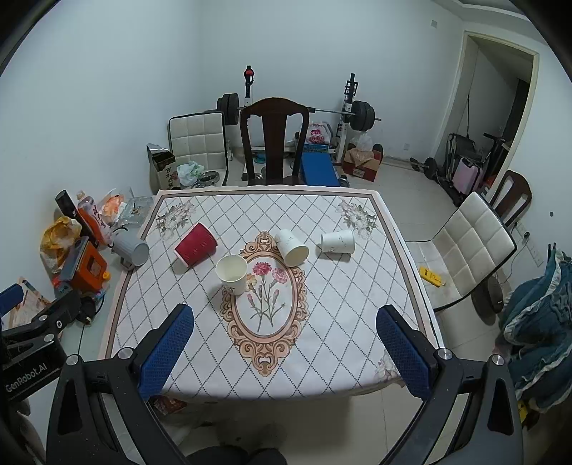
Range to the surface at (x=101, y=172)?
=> 67.8 cm.
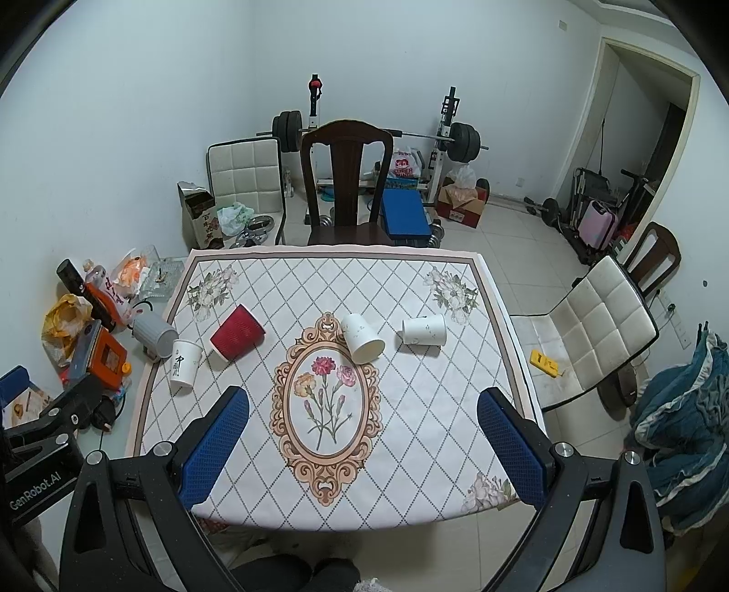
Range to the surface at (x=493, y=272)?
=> 189.4 cm.
